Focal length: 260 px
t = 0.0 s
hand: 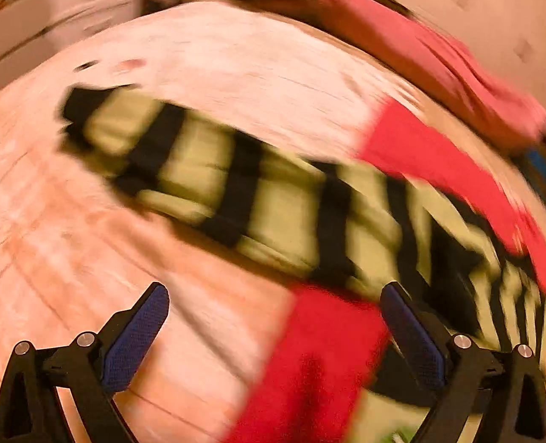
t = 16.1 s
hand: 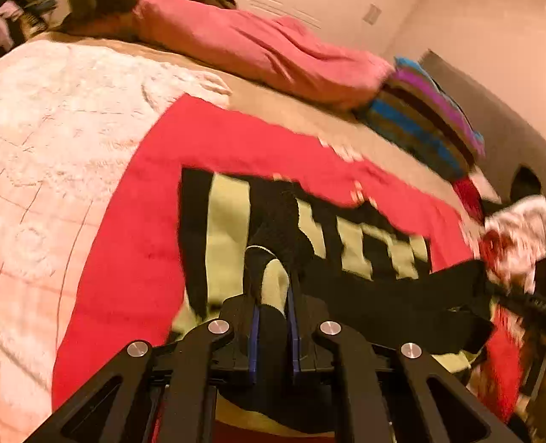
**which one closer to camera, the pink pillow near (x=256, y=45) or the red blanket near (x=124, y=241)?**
the red blanket

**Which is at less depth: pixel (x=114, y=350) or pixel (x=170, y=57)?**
pixel (x=114, y=350)

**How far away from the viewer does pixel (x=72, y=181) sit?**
24 cm

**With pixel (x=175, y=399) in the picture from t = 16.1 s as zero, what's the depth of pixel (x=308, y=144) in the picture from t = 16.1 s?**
45 cm

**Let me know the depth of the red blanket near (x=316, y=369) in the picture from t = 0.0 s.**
15 cm

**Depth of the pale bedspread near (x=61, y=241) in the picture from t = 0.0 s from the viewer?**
15 cm

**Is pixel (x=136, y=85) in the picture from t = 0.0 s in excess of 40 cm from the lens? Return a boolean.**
false

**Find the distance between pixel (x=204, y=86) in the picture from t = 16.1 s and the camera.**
53 cm

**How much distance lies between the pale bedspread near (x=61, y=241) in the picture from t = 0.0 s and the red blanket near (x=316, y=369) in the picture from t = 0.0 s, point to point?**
21 cm

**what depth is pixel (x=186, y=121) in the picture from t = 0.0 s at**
23 cm

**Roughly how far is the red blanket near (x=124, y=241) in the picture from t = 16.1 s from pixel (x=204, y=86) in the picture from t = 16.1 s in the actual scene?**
45 cm

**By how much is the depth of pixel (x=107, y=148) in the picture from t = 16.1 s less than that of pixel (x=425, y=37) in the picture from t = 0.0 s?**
26 cm

